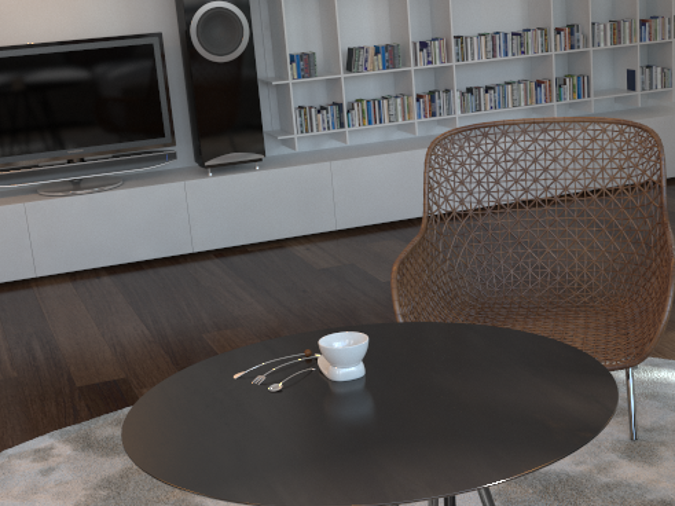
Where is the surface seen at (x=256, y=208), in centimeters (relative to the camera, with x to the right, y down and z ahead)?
(-34, -19, 526)

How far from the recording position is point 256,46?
18.0 feet

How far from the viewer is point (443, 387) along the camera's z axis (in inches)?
83.1

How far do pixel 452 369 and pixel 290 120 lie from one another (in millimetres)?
3331

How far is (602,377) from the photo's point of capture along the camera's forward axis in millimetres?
2086

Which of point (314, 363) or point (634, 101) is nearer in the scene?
point (314, 363)

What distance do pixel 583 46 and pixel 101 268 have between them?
248 cm

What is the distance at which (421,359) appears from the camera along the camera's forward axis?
2263 millimetres

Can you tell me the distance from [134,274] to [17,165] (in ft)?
2.11

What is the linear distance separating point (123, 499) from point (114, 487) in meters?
0.08

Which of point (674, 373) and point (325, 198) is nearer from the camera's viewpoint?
point (674, 373)

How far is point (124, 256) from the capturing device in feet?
16.8

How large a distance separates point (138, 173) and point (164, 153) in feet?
0.72

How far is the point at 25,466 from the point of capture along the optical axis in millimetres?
3134

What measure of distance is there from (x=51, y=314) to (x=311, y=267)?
1015mm

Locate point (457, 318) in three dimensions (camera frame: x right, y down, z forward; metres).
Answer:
(0.33, 0.18, 3.36)

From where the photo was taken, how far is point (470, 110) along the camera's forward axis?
18.5 feet

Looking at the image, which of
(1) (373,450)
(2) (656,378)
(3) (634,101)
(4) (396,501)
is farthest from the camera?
(3) (634,101)

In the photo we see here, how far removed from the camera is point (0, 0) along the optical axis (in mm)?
5112

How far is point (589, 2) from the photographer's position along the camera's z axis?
5724 mm

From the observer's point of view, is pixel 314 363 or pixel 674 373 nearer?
pixel 314 363

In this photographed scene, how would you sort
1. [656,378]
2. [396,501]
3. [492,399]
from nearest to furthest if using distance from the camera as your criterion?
[396,501]
[492,399]
[656,378]

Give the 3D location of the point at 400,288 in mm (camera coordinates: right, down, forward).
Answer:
(161, 89, 3078)
